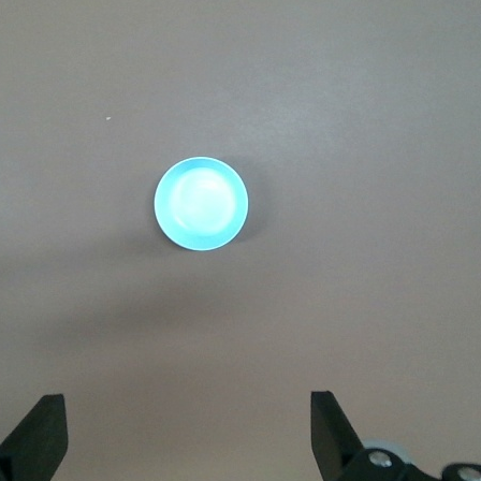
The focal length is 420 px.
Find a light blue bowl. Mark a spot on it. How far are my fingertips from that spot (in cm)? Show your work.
Where the fingertips would meet: pixel (188, 399), depth ~ 16.4 cm
Light blue bowl: pixel (200, 199), depth ~ 57.1 cm
Ahead = object depth - fingertip depth = 57.1 - 16.4 = 40.7 cm
Right of the fingertips ~ -1.1 cm
Down from the fingertips ~ -12.8 cm
Straight-line distance = sqrt(ahead**2 + right**2 + down**2) = sqrt(40.7**2 + (-1.1)**2 + (-12.8)**2) = 42.7 cm
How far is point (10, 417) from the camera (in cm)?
63.5
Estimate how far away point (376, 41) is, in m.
0.540
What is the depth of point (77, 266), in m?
0.596
